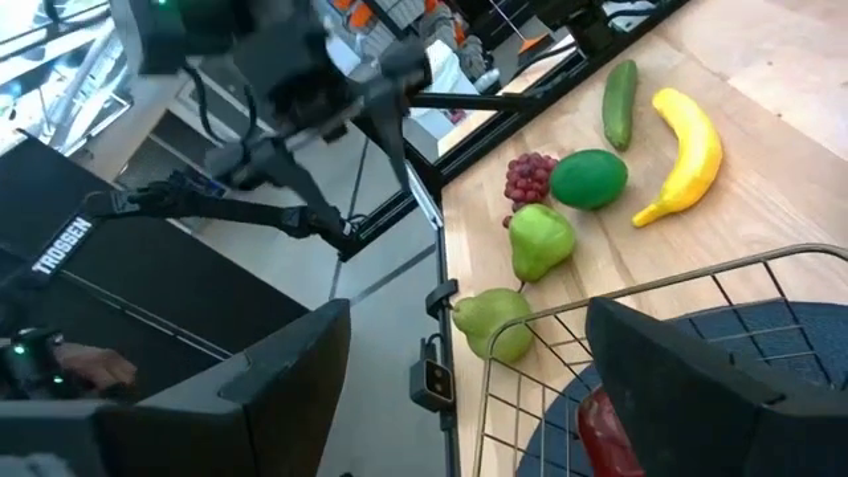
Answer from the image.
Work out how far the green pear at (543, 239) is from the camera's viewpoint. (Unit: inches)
18.4
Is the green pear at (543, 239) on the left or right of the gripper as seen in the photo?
right
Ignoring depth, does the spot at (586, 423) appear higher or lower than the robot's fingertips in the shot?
lower
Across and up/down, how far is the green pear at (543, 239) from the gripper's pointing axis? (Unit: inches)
4.6 to the right, 4.2 down
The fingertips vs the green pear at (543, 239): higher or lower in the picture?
lower
